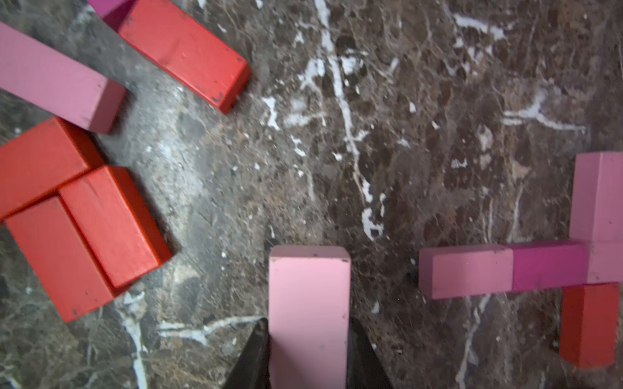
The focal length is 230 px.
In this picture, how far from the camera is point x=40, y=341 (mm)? 133 millimetres
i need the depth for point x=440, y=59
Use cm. 15.8 centimetres
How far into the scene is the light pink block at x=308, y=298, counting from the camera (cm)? 8.0 centimetres
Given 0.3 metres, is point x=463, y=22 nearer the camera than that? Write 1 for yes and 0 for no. 1
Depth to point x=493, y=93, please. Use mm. 166 millimetres
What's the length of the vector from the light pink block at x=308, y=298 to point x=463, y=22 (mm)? 194 millimetres
